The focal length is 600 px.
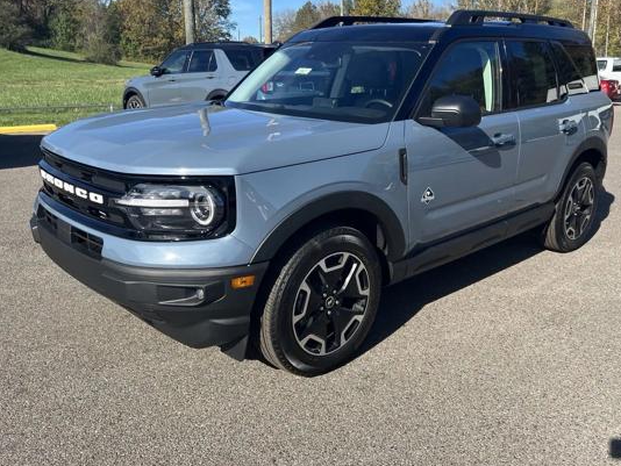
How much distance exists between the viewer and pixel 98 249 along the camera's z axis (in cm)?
292

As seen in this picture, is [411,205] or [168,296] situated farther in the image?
[411,205]

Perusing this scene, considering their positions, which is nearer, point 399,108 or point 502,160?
point 399,108

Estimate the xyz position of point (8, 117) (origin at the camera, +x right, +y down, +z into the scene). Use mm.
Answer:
(-8046, -3075, 16394)

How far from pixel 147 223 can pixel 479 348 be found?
2077 millimetres

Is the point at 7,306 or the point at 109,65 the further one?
the point at 109,65

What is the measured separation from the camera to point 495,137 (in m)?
3.97

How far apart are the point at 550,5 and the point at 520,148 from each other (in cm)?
5500

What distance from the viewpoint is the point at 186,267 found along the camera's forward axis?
2694 millimetres

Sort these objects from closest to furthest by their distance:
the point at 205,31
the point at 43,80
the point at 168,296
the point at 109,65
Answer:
the point at 168,296 → the point at 43,80 → the point at 109,65 → the point at 205,31

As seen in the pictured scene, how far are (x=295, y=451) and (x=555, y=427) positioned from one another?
1.24 meters

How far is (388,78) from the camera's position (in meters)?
3.64

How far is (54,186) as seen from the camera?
3398 millimetres

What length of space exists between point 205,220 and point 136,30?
245 feet

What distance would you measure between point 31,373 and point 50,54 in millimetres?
63869

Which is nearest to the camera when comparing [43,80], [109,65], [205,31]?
[43,80]

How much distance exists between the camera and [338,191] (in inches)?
120

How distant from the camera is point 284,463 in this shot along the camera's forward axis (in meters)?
2.61

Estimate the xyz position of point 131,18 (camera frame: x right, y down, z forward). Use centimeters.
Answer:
(-2088, -2520, 7137)

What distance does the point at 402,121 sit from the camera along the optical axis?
341 cm

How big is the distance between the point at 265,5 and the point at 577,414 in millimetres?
18477

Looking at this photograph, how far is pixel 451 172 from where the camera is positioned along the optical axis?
144 inches

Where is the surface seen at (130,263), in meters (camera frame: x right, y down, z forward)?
(-0.81, 0.14, 2.74)
